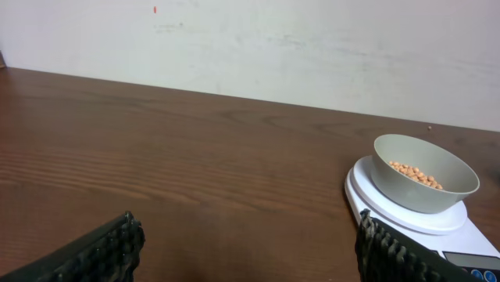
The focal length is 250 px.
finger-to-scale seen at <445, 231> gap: 307mm
